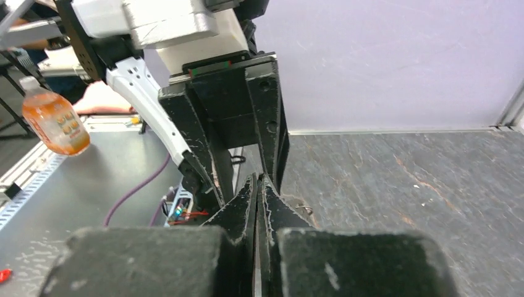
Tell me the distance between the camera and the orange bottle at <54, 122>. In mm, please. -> Approximately 624 millimeters.
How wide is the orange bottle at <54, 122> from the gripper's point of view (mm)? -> Approximately 105 millimeters.
